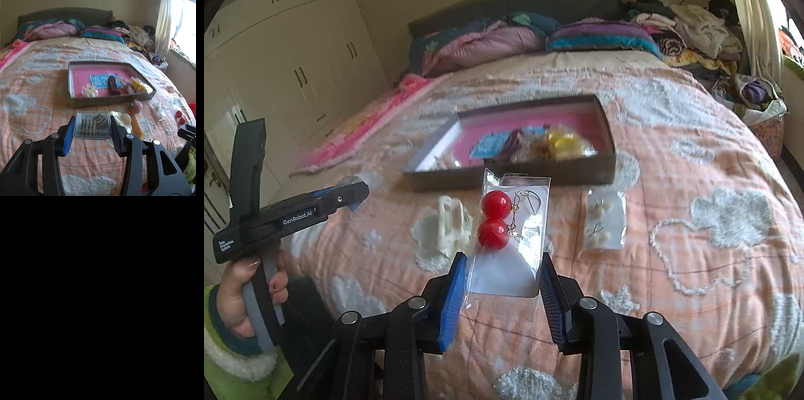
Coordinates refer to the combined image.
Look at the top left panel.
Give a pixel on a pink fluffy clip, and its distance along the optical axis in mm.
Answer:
(137, 105), 247 mm

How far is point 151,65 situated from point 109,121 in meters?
0.714

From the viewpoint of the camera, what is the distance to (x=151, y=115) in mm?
267

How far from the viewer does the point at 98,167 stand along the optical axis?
0.152 metres

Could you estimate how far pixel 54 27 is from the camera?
879 mm

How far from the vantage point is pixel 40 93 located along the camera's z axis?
252 mm

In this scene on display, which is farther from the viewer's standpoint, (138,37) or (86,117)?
(138,37)

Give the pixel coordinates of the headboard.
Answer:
(71, 14)

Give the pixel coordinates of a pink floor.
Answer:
(101, 93)

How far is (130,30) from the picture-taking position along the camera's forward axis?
1.430 m

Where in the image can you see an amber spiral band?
(137, 126)

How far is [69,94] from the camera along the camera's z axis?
220mm

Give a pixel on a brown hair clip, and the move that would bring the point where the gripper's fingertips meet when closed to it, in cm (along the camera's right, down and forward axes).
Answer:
[113, 86], offset (6.1, -7.2, 18.3)

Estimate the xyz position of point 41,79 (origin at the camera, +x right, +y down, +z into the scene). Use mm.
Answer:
(-212, -68, 300)

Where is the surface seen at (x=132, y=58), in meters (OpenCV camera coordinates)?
(0.279, -0.316, 0.659)

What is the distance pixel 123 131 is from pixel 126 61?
563 mm

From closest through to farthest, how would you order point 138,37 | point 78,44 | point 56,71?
point 56,71 → point 78,44 → point 138,37

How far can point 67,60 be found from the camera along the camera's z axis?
43.0cm

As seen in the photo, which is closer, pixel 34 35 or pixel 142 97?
pixel 142 97

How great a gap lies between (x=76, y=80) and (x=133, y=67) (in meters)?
0.281

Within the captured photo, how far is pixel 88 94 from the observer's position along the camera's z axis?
0.256 meters

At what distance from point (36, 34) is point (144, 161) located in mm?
1476
